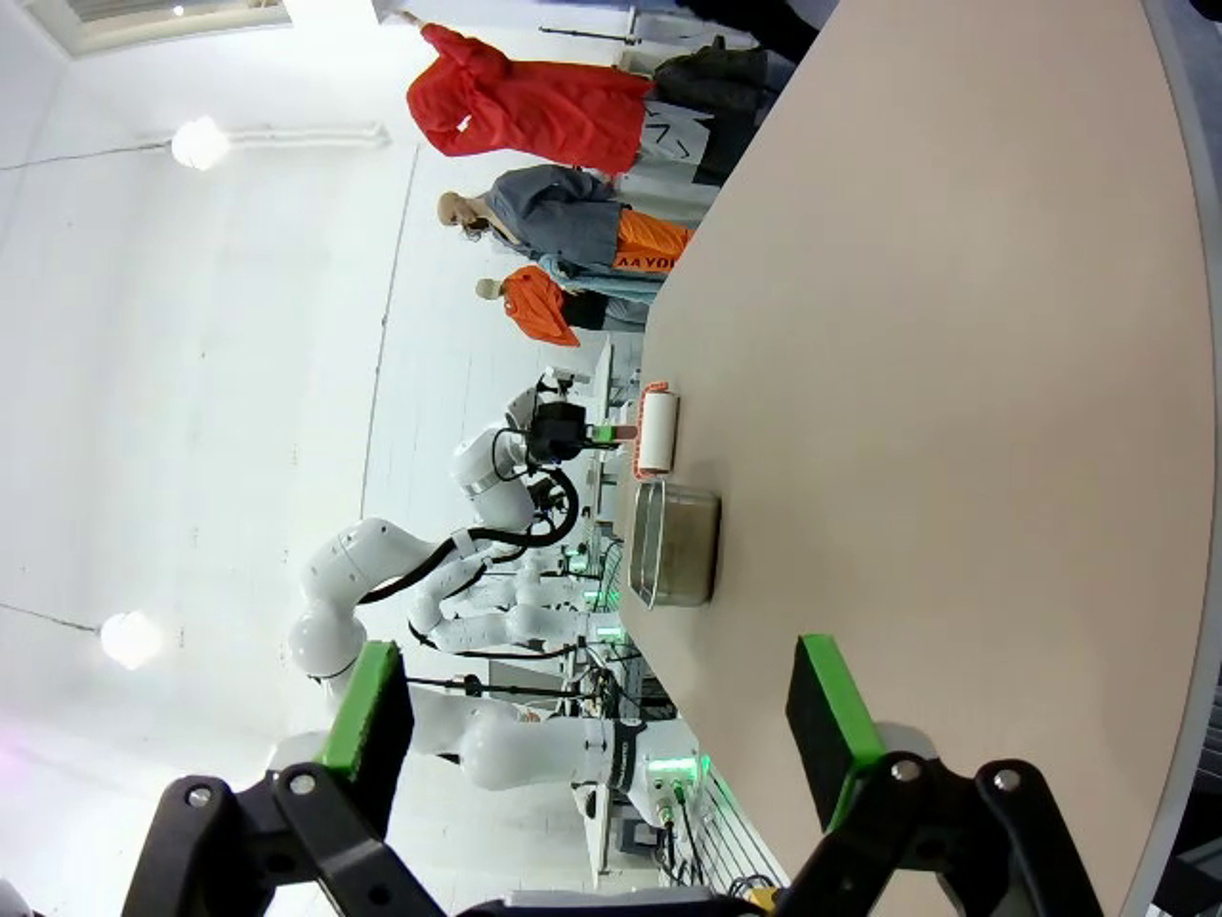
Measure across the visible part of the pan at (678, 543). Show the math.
True size ≈ 11.3 cm
Edge pixels: (669, 606), (679, 484)
Apparent size = √((679 - 669)² + (606 - 484)²) = 122 px
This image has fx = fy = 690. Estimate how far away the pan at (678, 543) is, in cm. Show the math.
Depth = focal length · true size / apparent size = 690 · 11.3 / 122 = 63.9 cm
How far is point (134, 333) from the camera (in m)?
3.85
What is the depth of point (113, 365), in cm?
378.7
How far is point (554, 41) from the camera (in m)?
3.09
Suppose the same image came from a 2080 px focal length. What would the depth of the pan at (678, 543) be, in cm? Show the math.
Depth = focal length · true size / apparent size = 2080 · 11.3 / 122 = 192.7 cm
